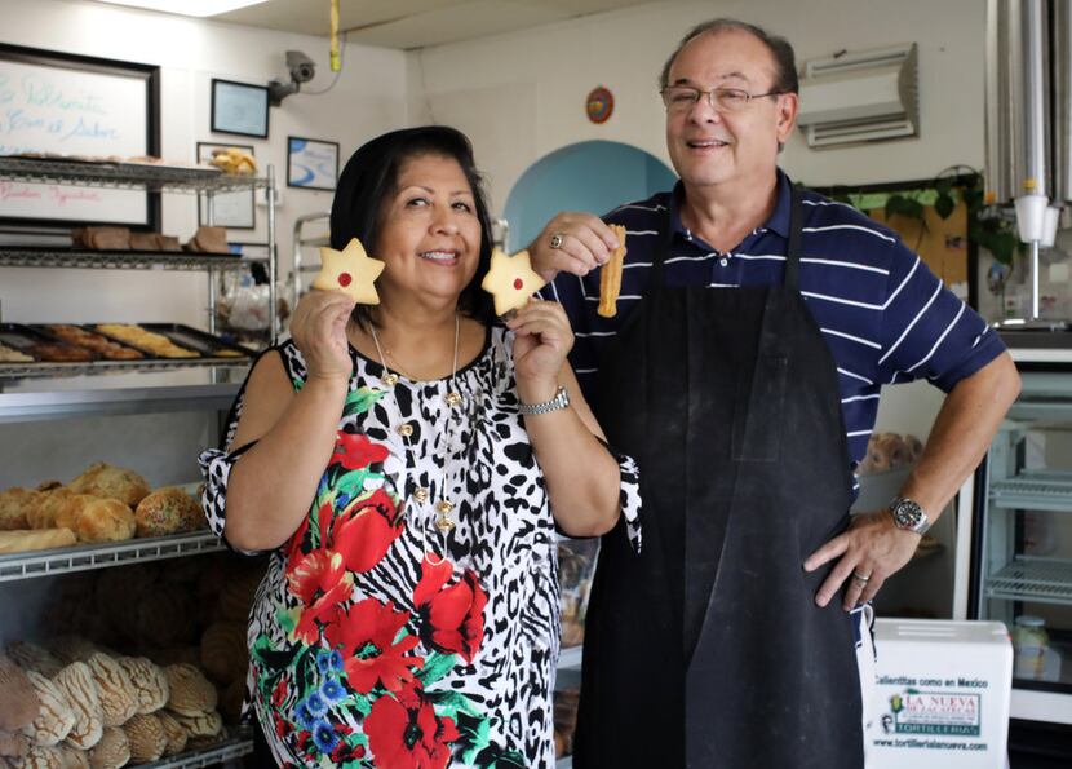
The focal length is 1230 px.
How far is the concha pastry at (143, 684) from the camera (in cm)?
214.6
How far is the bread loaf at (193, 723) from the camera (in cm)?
218.2
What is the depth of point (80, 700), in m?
2.05
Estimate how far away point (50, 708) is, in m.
2.00
